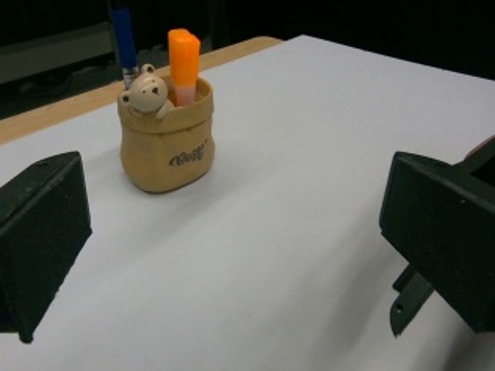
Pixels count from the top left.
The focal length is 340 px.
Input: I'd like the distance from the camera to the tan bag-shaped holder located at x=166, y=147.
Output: Around 269 mm.
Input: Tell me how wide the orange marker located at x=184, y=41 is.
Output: Around 20 mm.
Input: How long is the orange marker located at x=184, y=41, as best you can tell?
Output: Around 55 mm.
